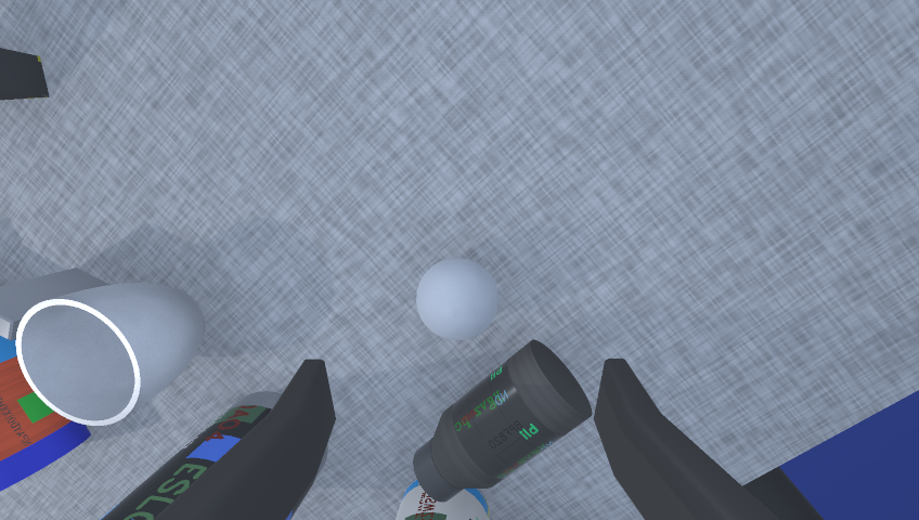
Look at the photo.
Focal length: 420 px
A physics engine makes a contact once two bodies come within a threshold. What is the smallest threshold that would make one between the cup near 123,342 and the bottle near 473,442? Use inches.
5.2
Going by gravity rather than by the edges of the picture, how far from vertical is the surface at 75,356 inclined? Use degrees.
5
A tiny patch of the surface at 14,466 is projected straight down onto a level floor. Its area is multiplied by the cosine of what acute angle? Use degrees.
48
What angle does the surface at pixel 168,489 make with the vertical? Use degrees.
0
